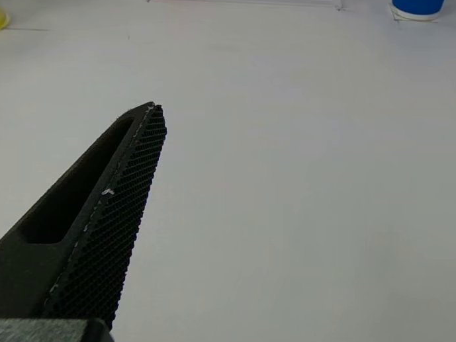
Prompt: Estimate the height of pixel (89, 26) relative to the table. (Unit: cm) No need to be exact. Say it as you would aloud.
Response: Zero centimetres.

